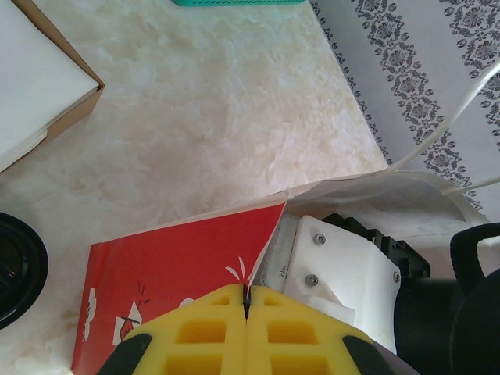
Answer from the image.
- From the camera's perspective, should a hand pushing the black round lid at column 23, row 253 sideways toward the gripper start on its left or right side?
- left
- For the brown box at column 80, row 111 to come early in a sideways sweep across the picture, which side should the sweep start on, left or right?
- left
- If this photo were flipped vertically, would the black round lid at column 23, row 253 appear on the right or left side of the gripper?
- left
